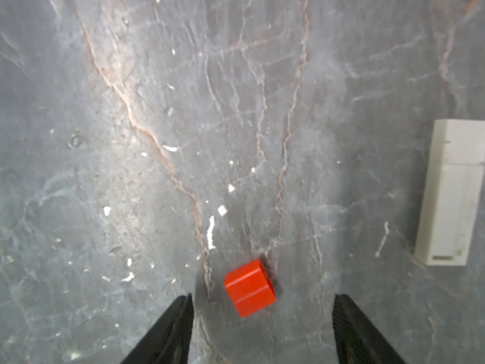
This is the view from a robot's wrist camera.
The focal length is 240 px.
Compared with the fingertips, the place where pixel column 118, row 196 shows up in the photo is higher.
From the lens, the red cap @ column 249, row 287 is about 9.6 centimetres away.
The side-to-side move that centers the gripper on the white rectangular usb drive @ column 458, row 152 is 7.5 centimetres to the right.
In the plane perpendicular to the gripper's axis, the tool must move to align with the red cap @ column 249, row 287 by 0.6 centimetres to the left and 0.5 centimetres up.
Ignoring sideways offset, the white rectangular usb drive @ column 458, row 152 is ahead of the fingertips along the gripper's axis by 2.3 centimetres.
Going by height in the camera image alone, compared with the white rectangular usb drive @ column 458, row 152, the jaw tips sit lower.
